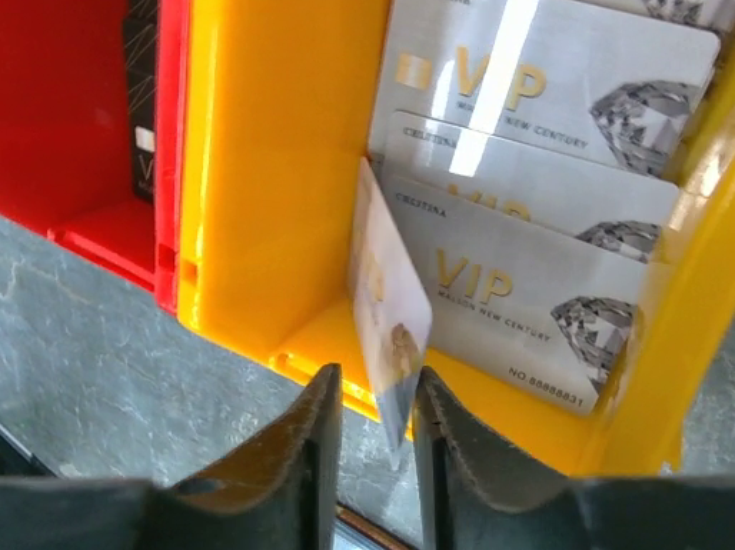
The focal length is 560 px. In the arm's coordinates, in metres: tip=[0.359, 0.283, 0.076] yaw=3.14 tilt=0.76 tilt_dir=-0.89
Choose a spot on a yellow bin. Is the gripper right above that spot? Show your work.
Yellow bin: at (286, 49)
Going straight down, the gripper lands at: (386, 370)
Error right in the image ≈ -0.022 m
Error up in the image ≈ 0.082 m
Image right, in the arm's axes = (cos(yaw), sin(yaw)) = (cos(3.14), sin(3.14)) = (-1.000, 0.002)
Image up, in the arm's axes = (-sin(yaw), cos(yaw)) = (-0.002, -1.000)
Move = error right · image right + error up · image up = -0.022 · (-1.000, 0.002) + 0.082 · (-0.002, -1.000) = (0.022, -0.082) m
Target = tip + move = (0.359, 0.283) + (0.022, -0.082) = (0.381, 0.201) m
Distance to move = √(0.022² + (-0.082)²) = 0.085 m
Lined up (within 0.02 m)? 0.085 ≥ 0.02, so no
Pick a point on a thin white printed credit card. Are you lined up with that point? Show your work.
Thin white printed credit card: at (572, 77)
Going straight down, the gripper lands at: (386, 370)
Error right in the image ≈ 0.035 m
Error up in the image ≈ 0.075 m
Image right, in the arm's axes = (cos(yaw), sin(yaw)) = (cos(3.14), sin(3.14)) = (-1.000, 0.002)
Image up, in the arm's axes = (-sin(yaw), cos(yaw)) = (-0.002, -1.000)
Move = error right · image right + error up · image up = 0.035 · (-1.000, 0.002) + 0.075 · (-0.002, -1.000) = (-0.035, -0.075) m
Target = tip + move = (0.359, 0.283) + (-0.035, -0.075) = (0.324, 0.208) m
Distance to move = √((-0.035)² + (-0.075)²) = 0.083 m
Lined up (within 0.02 m)? 0.083 ≥ 0.02, so no
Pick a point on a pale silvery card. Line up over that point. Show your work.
Pale silvery card: at (534, 306)
Going straight down, the gripper lands at: (386, 370)
Error right in the image ≈ 0.028 m
Error up in the image ≈ 0.012 m
Image right, in the arm's axes = (cos(yaw), sin(yaw)) = (cos(3.14), sin(3.14)) = (-1.000, 0.002)
Image up, in the arm's axes = (-sin(yaw), cos(yaw)) = (-0.002, -1.000)
Move = error right · image right + error up · image up = 0.028 · (-1.000, 0.002) + 0.012 · (-0.002, -1.000) = (-0.028, -0.012) m
Target = tip + move = (0.359, 0.283) + (-0.028, -0.012) = (0.331, 0.271) m
Distance to move = √((-0.028)² + (-0.012)²) = 0.030 m
Lined up to begin with (within 0.02 m)? 0.030 ≥ 0.02, so no
